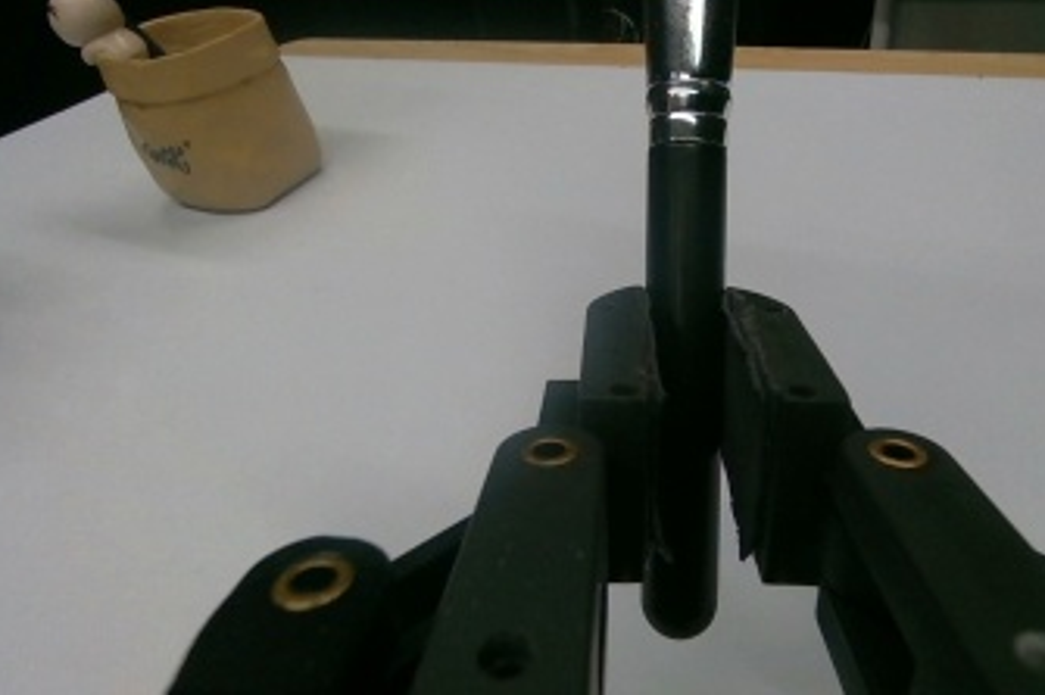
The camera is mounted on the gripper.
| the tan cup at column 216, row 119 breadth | 7.6 cm |
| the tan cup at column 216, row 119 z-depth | 29.9 cm |
